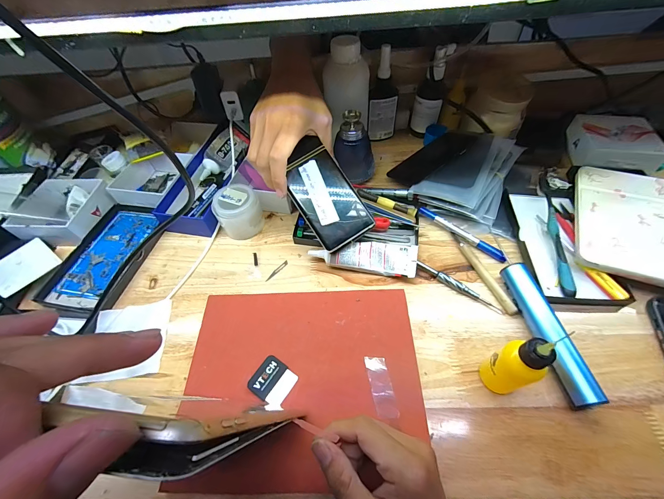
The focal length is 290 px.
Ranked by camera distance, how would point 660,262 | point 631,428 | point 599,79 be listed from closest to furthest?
1. point 631,428
2. point 660,262
3. point 599,79

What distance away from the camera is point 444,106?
52.6 cm

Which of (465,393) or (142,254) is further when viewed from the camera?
(142,254)

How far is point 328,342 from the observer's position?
0.332 meters

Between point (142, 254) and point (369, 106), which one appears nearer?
point (142, 254)

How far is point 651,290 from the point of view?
35.1 centimetres

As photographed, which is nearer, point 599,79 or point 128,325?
point 128,325

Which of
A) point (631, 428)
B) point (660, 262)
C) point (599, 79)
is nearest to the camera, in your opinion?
point (631, 428)

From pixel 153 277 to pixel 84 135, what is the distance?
426 millimetres

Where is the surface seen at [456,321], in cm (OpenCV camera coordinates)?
(14.7, 8.4, 34.7)

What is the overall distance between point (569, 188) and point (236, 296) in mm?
511

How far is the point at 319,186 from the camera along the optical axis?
372 mm

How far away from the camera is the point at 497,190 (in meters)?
0.434

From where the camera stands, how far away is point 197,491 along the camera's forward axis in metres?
0.266

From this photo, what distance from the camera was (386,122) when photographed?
53.9cm

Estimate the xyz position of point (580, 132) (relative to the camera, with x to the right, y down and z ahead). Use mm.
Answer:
(413, -195, 490)

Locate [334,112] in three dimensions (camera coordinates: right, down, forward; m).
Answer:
(0.004, -0.226, 0.487)

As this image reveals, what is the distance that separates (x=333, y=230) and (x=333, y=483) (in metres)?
0.243

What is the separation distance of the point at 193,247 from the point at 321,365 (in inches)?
10.24

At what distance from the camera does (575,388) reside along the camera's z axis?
0.912 ft

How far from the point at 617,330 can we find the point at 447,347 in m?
0.192

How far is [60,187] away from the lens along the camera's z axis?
0.500 metres

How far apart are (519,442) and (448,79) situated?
0.533 meters
